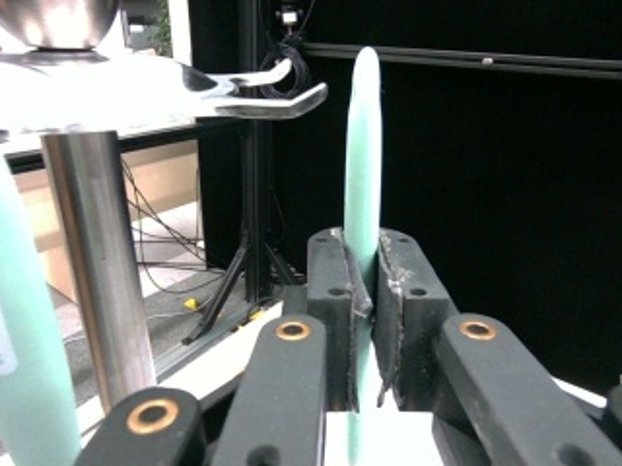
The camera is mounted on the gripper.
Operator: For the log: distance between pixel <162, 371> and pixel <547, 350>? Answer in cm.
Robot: 120.0 cm
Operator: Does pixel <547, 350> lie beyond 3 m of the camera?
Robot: no
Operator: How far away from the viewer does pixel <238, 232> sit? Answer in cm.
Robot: 171.2 cm
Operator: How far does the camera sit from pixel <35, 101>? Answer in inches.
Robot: 2.9 in
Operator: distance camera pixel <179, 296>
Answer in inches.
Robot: 74.4 in
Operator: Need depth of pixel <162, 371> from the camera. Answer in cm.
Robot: 141.1 cm
